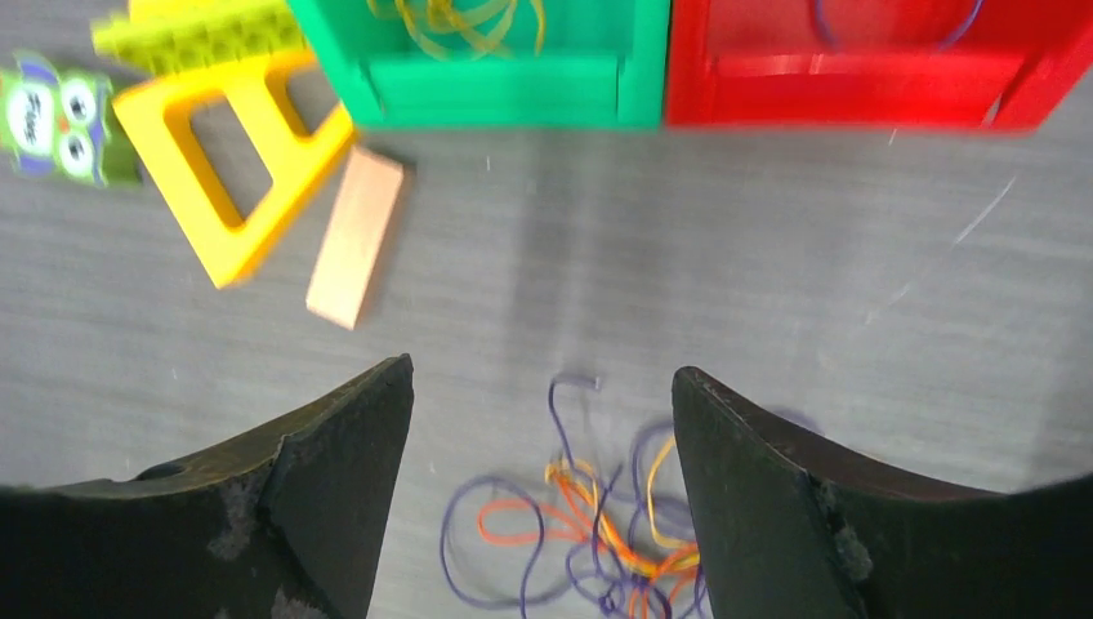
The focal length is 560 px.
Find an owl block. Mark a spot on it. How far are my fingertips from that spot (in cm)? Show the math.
Where the fingertips would meet: at (538, 374), depth ≈ 14.9 cm
Owl block: at (62, 136), depth ≈ 25.8 cm
Ahead = object depth - fingertip depth = 25.8 - 14.9 = 10.9 cm
Right of the fingertips ≈ -22.4 cm
Down from the fingertips ≈ -9.9 cm
Total distance = √(ahead² + right² + down²) = √(10.9² + (-22.4)² + (-9.9)²) = 26.8 cm
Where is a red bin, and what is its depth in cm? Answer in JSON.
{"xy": [962, 65], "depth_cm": 16.8}
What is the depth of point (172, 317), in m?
0.284
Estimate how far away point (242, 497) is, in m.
0.068
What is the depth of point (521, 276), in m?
0.249
